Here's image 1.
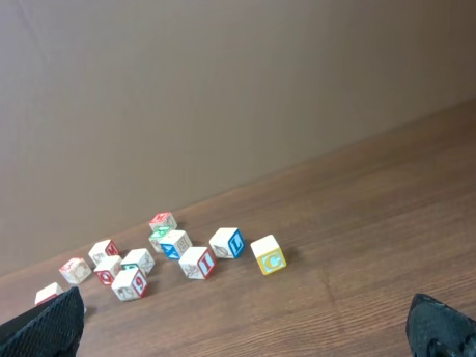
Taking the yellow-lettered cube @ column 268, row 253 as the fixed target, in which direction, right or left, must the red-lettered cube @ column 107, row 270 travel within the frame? Right.
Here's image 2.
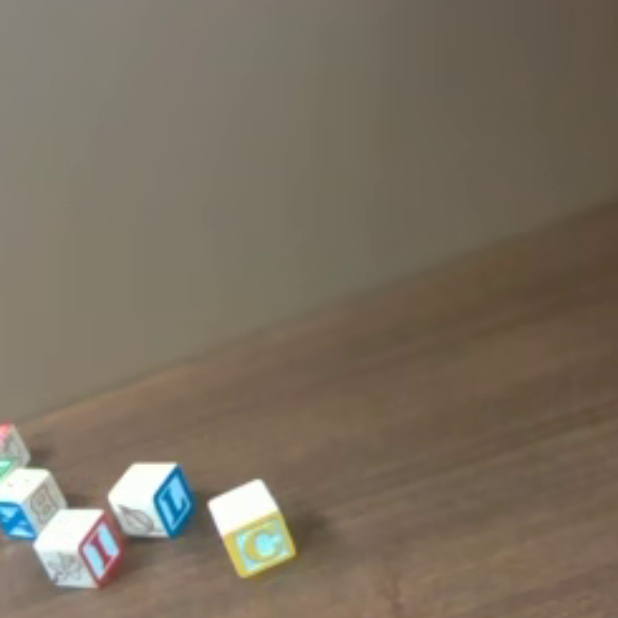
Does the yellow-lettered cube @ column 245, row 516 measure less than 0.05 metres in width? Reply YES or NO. YES.
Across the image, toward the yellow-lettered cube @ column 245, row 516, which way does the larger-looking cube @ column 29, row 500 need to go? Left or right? Right.
